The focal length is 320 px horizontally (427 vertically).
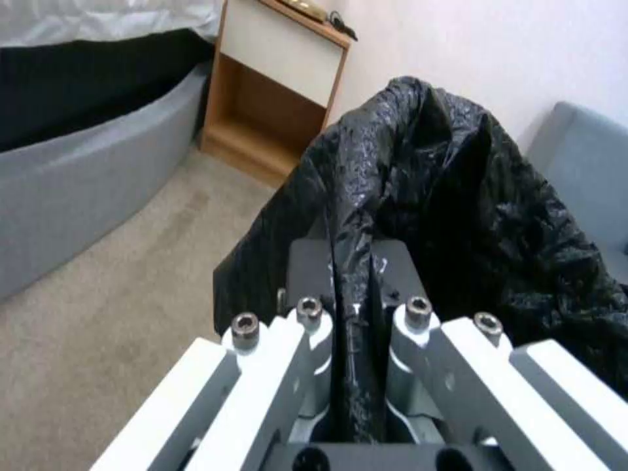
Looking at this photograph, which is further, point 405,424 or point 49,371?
point 49,371

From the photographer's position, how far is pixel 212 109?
43.71 inches

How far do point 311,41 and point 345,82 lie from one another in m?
0.382

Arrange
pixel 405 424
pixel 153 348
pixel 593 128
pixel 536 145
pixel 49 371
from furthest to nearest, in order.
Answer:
pixel 536 145 → pixel 593 128 → pixel 153 348 → pixel 49 371 → pixel 405 424

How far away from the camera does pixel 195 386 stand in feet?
0.225

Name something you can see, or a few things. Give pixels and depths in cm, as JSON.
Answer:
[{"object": "crinkled bag", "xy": [458, 216], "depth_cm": 20.6}]

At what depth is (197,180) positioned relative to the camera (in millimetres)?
1014

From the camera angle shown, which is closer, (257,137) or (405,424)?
(405,424)

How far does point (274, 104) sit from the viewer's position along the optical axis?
1.352 m

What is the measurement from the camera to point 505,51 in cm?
122.9

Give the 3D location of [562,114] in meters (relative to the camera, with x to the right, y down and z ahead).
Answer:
(0.943, -0.343, 1.203)

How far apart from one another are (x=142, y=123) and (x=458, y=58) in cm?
114.6

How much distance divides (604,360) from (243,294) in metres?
0.225

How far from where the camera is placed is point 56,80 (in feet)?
1.726

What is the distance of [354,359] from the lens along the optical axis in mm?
93

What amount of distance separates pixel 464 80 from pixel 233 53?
90.1 centimetres

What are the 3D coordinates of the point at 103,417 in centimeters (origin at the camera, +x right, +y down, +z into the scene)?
(-32.1, 20.8, 48.3)

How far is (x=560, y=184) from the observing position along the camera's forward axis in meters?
1.212
